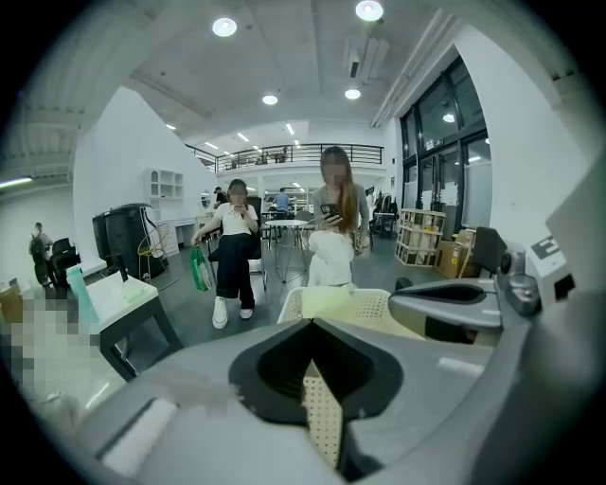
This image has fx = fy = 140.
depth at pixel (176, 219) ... 8.9 feet
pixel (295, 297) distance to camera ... 1.1 feet
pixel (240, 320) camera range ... 3.3 feet
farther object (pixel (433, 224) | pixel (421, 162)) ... pixel (421, 162)
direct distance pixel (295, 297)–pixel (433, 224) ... 8.1 feet
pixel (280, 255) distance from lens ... 8.4 feet
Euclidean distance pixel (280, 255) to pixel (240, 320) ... 5.3 feet
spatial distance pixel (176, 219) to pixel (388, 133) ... 24.3 feet
